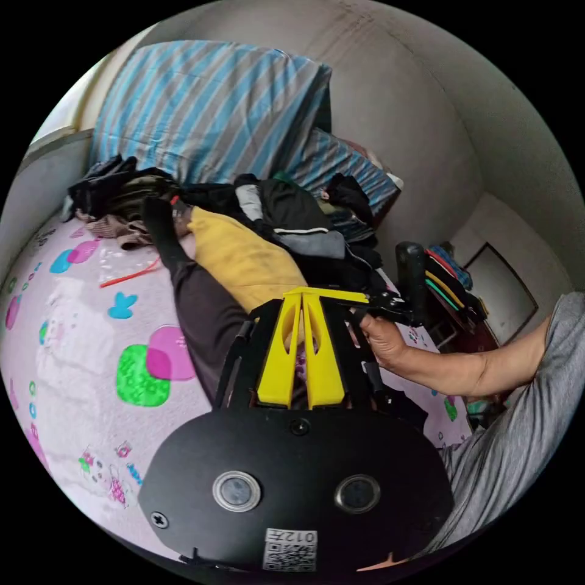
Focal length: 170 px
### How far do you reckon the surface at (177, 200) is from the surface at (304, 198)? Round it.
70 cm

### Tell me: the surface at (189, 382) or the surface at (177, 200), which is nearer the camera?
the surface at (189, 382)

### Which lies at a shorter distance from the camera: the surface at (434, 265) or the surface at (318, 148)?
the surface at (318, 148)

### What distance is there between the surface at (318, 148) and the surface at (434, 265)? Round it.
209 cm

